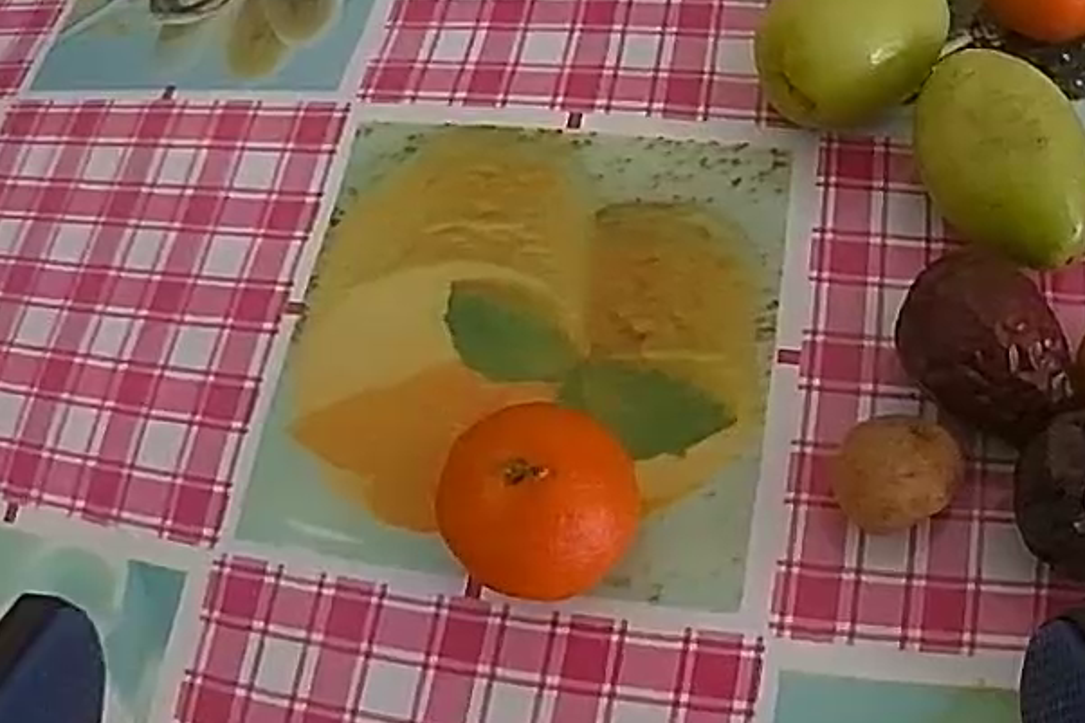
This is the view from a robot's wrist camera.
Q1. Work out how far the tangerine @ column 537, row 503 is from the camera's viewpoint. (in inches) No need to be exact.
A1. Roughly 8in.

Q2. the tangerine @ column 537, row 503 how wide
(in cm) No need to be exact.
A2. It's about 4cm across.

